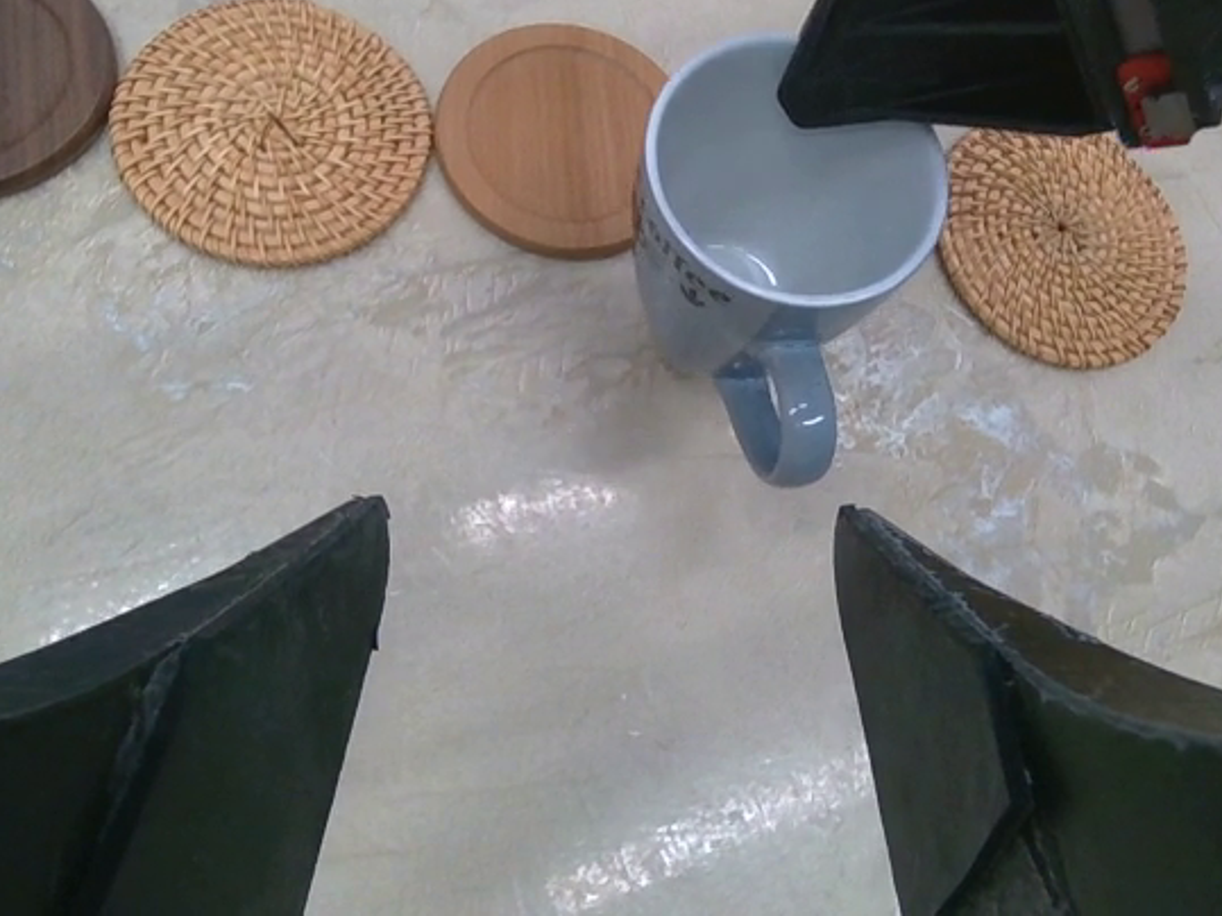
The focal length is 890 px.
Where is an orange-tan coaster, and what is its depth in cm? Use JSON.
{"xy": [268, 121], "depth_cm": 28.6}
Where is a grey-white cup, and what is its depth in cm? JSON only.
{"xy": [776, 230], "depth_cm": 24.6}
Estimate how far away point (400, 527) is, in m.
0.264
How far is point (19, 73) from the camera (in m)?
0.274
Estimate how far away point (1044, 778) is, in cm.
7.2
